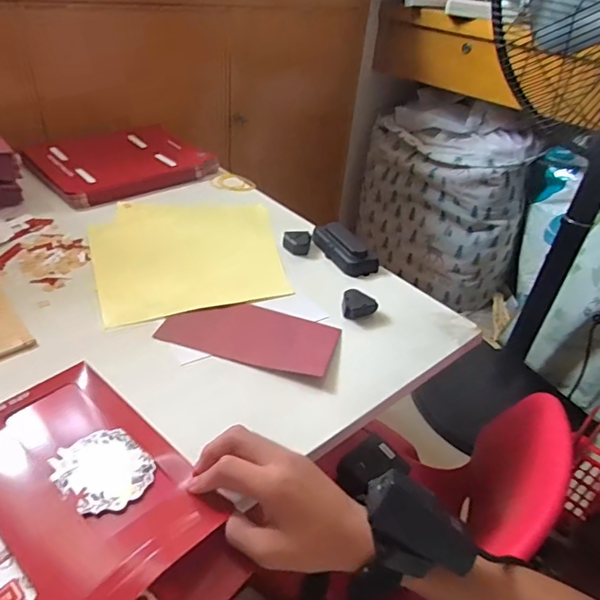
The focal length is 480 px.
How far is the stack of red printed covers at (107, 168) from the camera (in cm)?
79.3
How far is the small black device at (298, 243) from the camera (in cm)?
64.5
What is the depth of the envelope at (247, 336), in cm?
50.1
